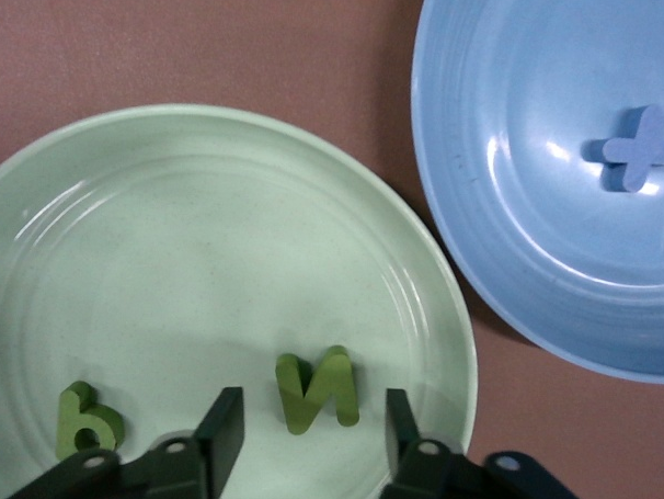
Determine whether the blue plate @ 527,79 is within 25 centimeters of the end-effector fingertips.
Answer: yep
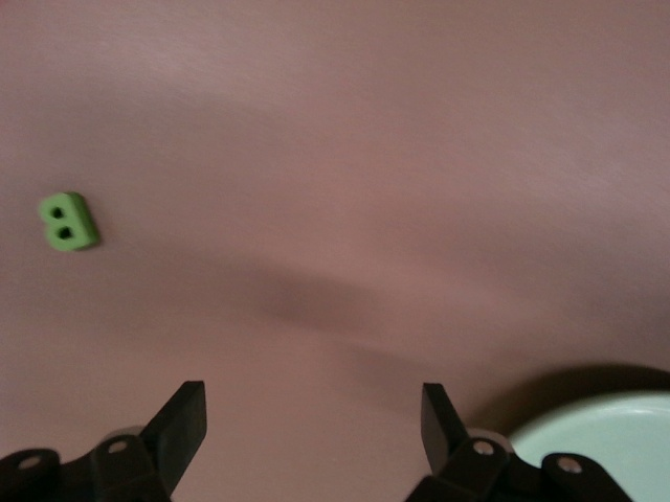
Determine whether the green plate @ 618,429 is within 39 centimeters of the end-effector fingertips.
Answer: yep
